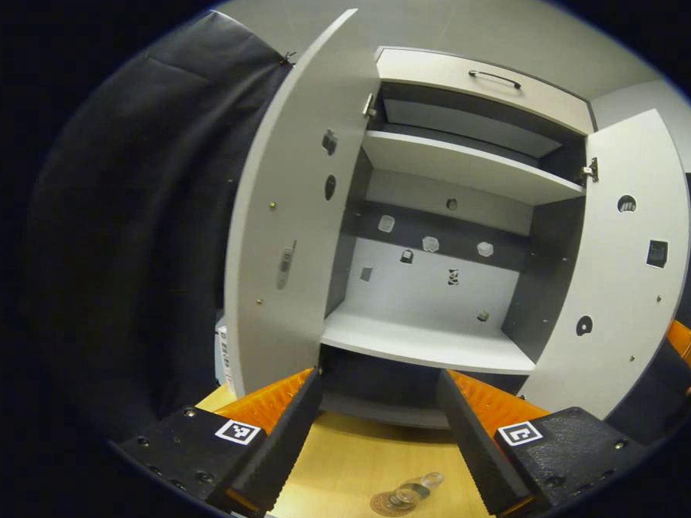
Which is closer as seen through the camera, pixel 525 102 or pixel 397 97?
pixel 525 102

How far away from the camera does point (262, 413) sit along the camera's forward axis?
86mm

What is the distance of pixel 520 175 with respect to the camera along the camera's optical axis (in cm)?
37.8

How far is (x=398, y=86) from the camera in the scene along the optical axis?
0.377 metres

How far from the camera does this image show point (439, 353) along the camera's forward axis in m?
0.426

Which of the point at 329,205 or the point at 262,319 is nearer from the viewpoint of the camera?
the point at 262,319

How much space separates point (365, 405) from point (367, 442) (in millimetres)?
134

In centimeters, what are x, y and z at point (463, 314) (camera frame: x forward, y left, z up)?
(62.5, -33.3, -18.0)

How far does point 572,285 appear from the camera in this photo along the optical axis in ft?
0.997

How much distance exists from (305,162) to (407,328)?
473 millimetres

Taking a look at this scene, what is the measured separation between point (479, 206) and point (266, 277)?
601mm

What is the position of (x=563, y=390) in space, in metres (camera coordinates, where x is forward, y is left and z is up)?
(0.211, -0.332, -0.238)

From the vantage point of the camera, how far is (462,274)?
617 millimetres

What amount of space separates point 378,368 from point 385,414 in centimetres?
19.1

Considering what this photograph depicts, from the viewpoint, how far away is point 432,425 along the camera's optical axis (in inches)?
15.21

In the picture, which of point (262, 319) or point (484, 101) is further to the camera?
point (484, 101)

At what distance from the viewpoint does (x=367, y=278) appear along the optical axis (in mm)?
697

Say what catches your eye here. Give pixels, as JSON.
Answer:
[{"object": "bottle", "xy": [417, 487]}, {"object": "coaster", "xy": [390, 503]}]
